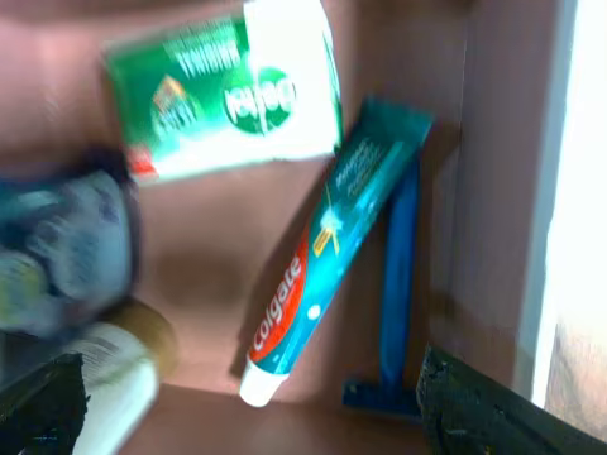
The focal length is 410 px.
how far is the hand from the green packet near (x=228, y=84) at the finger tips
102 millimetres
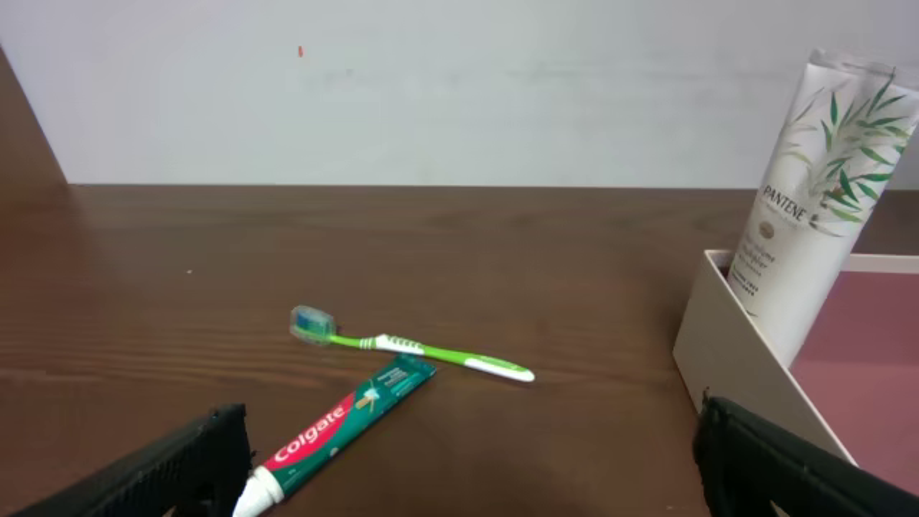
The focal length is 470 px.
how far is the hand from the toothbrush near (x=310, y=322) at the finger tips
286 millimetres
